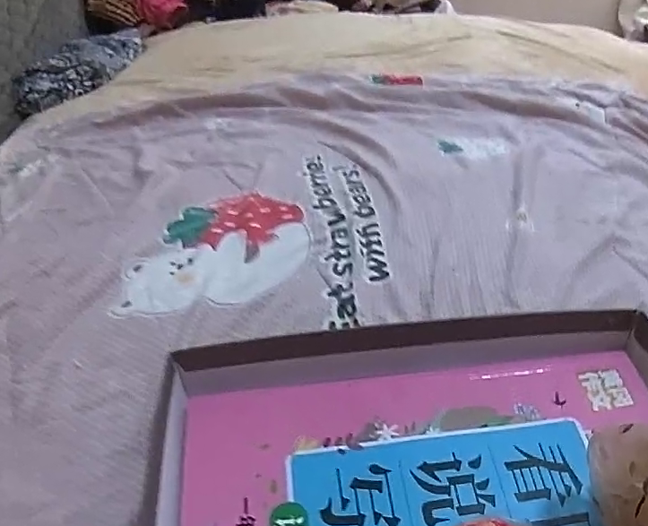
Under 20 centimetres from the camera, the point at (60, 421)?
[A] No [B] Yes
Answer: [A]
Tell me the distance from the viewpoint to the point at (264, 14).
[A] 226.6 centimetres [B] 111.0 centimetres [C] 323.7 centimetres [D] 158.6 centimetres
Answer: [D]
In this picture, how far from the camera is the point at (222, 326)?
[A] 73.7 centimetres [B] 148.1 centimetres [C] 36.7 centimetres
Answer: [C]
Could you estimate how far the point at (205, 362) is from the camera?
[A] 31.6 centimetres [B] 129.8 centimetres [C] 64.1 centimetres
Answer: [A]
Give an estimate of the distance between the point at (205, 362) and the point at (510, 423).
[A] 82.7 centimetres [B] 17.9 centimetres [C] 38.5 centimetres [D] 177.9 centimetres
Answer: [B]
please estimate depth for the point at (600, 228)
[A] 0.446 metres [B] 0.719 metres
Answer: [A]
